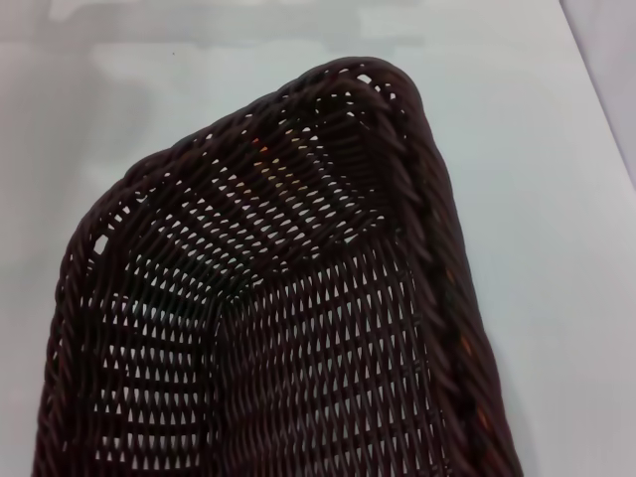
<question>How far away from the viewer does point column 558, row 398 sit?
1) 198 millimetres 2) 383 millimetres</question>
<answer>2)</answer>
